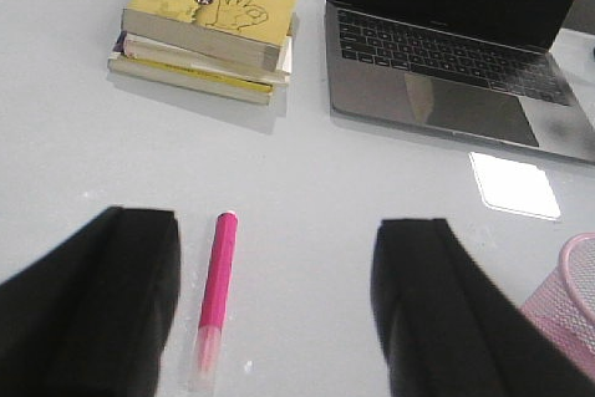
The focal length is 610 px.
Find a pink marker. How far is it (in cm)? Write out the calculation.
Pixel: (215, 294)
Opposite edges: (200, 388), (229, 211)
Apparent size = √((229 - 200)² + (388 - 211)²) = 179 px
Real size ≈ 12.3 cm
Distance = focal length × real size / apparent size = 610 × 12.3 / 179 = 41.9 cm
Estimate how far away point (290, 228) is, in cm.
47.9
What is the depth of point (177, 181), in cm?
48.6
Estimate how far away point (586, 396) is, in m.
0.070
